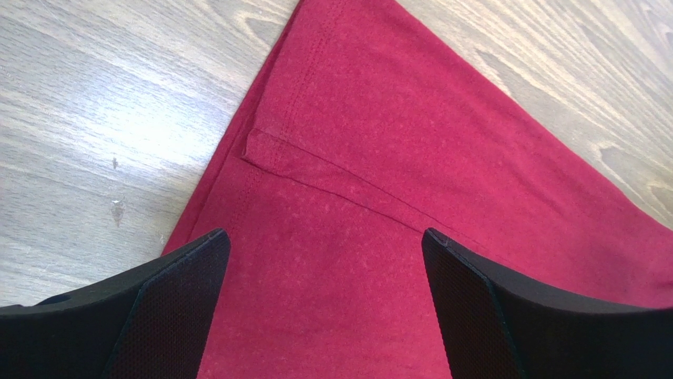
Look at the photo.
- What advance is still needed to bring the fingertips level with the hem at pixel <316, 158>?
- Approx. 82 mm.
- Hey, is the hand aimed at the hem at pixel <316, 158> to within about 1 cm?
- No.
